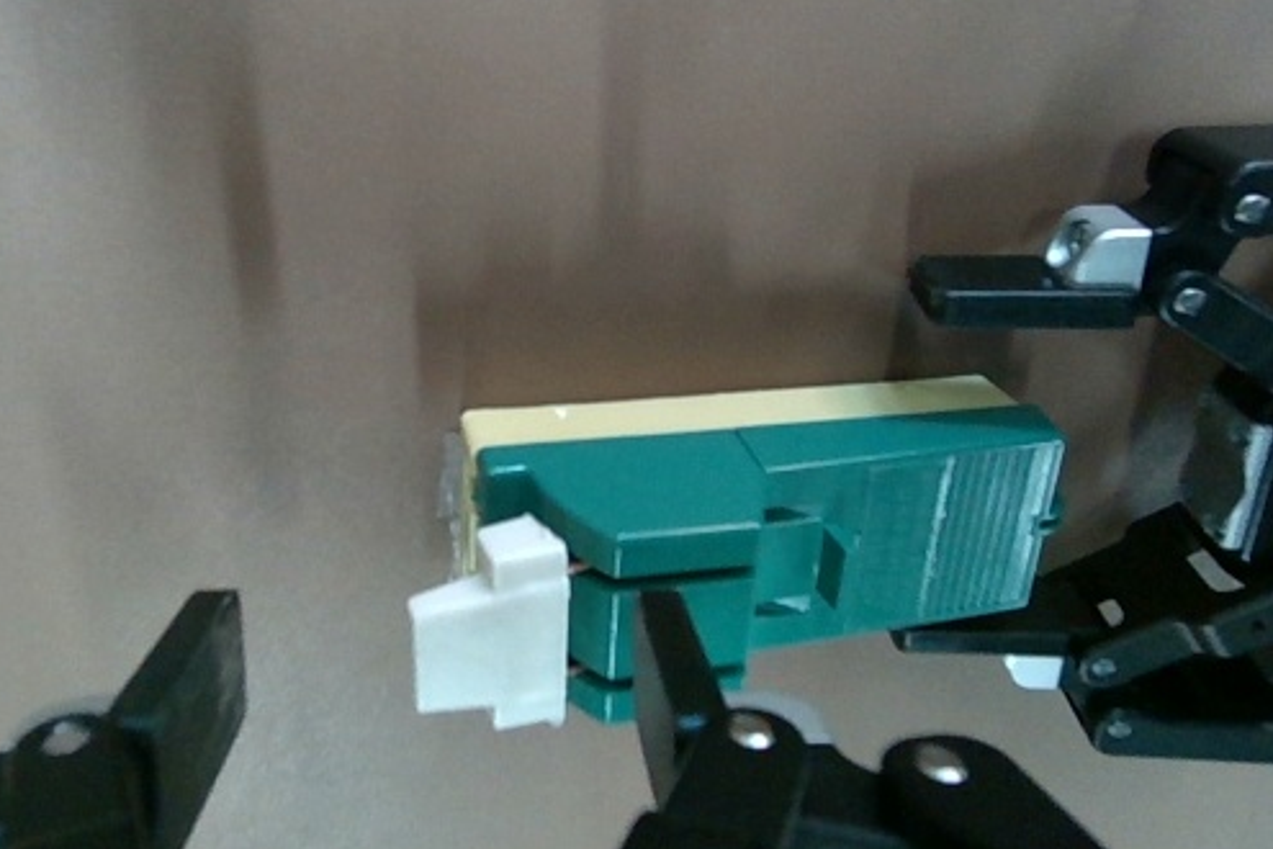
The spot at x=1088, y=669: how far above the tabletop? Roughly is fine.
About 3 cm
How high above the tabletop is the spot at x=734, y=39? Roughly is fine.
About 0 cm
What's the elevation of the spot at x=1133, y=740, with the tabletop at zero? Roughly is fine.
About 4 cm
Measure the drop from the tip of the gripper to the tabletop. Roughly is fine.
About 5 cm
